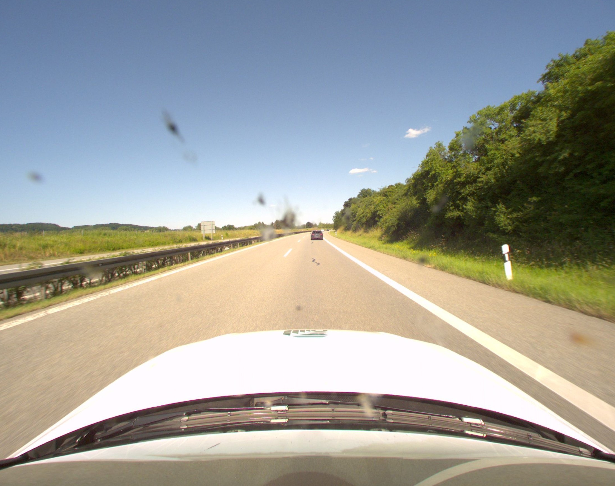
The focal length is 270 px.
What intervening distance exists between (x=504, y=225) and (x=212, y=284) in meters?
11.8

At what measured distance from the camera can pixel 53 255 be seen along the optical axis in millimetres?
23307

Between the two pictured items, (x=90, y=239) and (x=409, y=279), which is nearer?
(x=409, y=279)

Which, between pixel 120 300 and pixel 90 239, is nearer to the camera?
pixel 120 300

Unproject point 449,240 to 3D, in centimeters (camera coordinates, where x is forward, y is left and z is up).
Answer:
(1704, -882, 21)

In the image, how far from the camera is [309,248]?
72.7ft

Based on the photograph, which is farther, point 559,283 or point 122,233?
point 122,233

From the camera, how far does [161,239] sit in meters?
42.2

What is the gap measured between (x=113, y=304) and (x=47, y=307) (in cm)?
117

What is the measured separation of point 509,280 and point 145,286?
9.58m

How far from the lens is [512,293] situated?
644cm

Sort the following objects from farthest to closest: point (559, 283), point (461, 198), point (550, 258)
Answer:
point (461, 198)
point (550, 258)
point (559, 283)

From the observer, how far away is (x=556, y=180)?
34.3ft

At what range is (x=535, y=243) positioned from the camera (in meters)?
10.9

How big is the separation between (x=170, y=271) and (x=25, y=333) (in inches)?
247

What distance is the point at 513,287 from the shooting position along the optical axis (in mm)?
6576

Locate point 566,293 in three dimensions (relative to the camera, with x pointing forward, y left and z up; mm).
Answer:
(5454, -5041, -953)

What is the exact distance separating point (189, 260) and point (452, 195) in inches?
582

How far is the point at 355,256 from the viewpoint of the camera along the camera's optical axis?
14910mm

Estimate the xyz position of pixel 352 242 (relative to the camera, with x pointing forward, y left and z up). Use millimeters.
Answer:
(29804, -4898, 107)

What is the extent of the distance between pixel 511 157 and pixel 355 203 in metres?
65.0

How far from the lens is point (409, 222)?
24.8 m

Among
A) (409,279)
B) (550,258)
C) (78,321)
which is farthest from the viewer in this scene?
(550,258)
